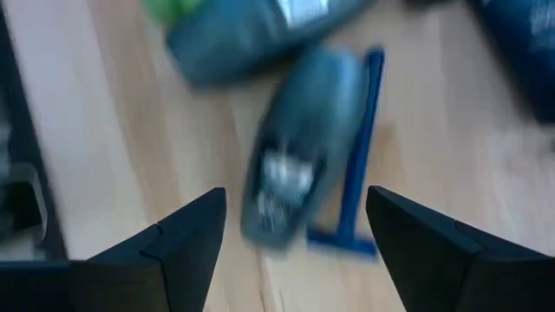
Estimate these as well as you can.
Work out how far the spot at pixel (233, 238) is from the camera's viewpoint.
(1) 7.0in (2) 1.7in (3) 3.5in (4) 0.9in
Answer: 1
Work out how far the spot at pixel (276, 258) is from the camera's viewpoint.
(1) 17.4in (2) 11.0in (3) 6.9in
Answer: 3
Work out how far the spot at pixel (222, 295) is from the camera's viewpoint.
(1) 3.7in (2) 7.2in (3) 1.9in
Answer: 2
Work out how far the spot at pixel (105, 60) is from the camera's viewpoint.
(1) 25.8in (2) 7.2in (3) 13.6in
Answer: 2
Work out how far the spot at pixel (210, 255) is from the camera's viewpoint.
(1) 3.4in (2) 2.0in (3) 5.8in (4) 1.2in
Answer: 1
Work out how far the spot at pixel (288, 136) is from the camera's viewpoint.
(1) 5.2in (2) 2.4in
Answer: 1
